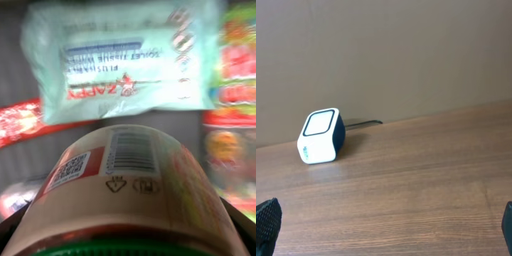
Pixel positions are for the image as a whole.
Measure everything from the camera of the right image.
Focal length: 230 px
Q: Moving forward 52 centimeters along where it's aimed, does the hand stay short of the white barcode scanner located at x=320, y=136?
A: no
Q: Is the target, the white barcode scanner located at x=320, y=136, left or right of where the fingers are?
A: left
